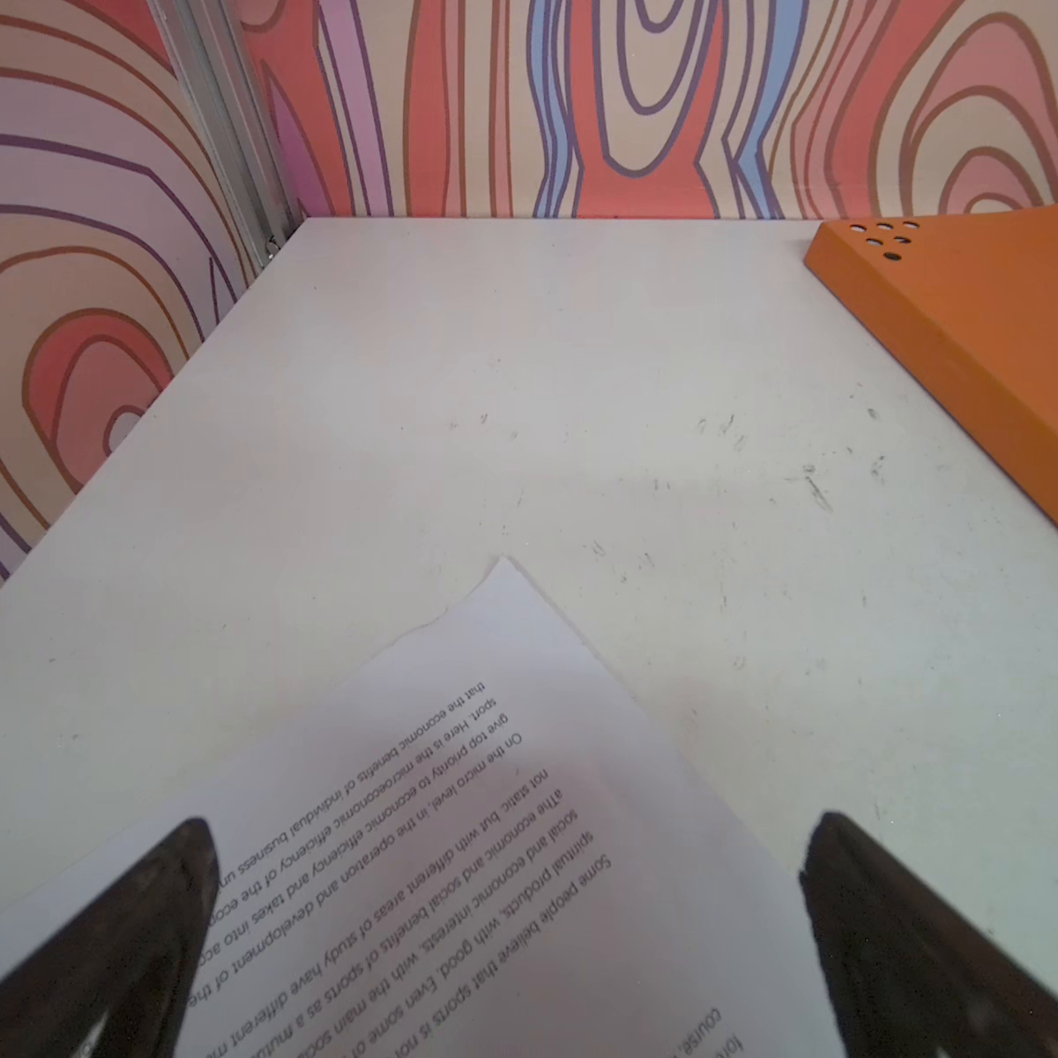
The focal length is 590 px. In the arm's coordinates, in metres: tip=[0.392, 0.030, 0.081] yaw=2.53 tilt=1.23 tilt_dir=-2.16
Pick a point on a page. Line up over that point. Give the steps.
Page: at (497, 883)
Spot straight below the gripper: (521, 953)
Gap right in the picture ~ -0.006 m
Gap up in the picture ~ 0.014 m
Picture right, in the arm's axes = (cos(yaw), sin(yaw)) = (cos(2.53), sin(2.53)) = (-0.819, 0.574)
Picture up, in the arm's axes = (-sin(yaw), cos(yaw)) = (-0.574, -0.819)
Move = gap right * picture right + gap up * picture up = -0.006 * (-0.819, 0.574) + 0.014 * (-0.574, -0.819) = (-0.003, -0.015) m
New position = tip + move = (0.392, 0.030) + (-0.003, -0.015) = (0.389, 0.015) m
Distance to move = sqrt((-0.003)**2 + (-0.015)**2) = 0.015 m
Already lined up (within 0.02 m)? 0.015 < 0.02, so yes
